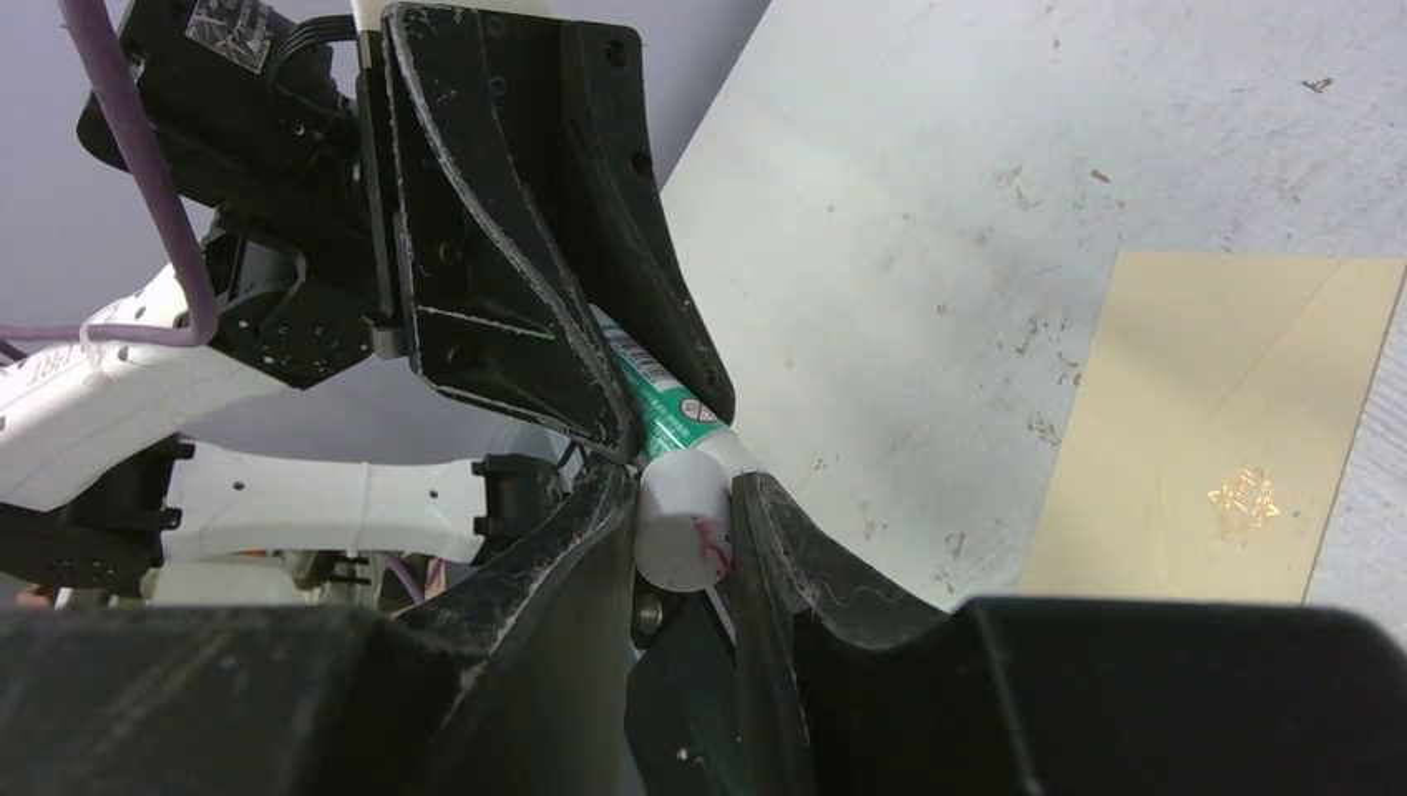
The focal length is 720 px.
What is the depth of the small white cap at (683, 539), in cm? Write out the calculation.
Actual span ≈ 2.8 cm
Edge pixels: (683, 450), (683, 591)
Span in the image = 591 - 450 = 141 px
Distance from the camera = focal length × actual span / span in the image = 720 × 2.8 / 141 = 14.3 cm
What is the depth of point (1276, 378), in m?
0.307
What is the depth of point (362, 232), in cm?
28.1
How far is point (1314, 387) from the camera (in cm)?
29.6
